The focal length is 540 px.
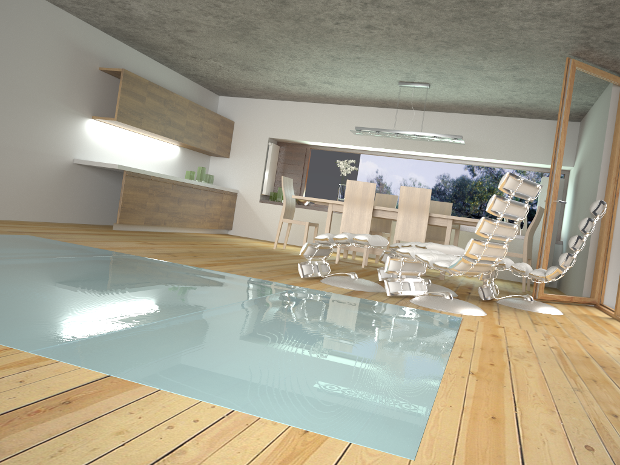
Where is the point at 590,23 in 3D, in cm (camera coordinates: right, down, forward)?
(235, -162, 450)

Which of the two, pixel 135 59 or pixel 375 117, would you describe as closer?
pixel 135 59

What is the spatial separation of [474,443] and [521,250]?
7.21 m

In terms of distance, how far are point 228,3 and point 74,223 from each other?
343cm

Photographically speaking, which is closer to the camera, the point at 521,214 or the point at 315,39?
the point at 521,214

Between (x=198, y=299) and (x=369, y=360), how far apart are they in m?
1.10

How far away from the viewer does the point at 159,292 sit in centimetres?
281

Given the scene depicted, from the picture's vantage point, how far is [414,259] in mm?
3882

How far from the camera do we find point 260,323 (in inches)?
94.1

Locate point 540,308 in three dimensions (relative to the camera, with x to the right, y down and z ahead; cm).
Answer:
(190, 76, 443)

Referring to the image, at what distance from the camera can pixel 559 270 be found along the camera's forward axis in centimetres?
433

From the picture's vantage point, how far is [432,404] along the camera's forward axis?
1600mm

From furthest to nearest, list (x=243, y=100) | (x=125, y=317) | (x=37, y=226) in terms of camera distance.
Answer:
(x=243, y=100), (x=37, y=226), (x=125, y=317)

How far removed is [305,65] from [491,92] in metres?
2.45

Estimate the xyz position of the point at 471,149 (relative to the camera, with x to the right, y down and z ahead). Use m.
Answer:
(2.51, -1.04, 8.30)

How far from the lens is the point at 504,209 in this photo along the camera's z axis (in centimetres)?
354

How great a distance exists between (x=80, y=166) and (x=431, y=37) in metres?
4.47

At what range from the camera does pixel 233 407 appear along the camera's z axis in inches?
53.0

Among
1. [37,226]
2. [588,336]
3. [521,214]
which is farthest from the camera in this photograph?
[37,226]

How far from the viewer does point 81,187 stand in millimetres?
6798

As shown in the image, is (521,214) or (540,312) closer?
(521,214)

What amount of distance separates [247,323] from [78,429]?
1266mm

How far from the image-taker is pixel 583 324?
4057mm
